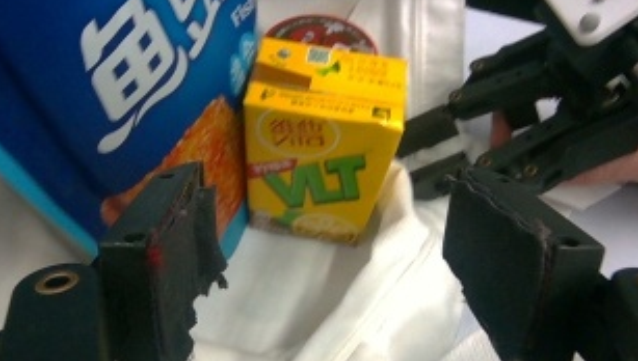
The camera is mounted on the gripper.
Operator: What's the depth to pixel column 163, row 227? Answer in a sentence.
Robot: The distance from the camera to pixel column 163, row 227 is 75 millimetres.
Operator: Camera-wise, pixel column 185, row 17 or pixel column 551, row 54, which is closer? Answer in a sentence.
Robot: Of pixel column 185, row 17 and pixel column 551, row 54, the one in front from the camera's view is pixel column 185, row 17.
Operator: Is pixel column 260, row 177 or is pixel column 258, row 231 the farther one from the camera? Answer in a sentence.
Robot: Comparing how far pixel column 260, row 177 and pixel column 258, row 231 are from the camera, the farther is pixel column 258, row 231.
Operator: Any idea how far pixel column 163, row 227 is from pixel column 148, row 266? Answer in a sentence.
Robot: The 3D distance between pixel column 163, row 227 and pixel column 148, row 266 comes to 8 millimetres.
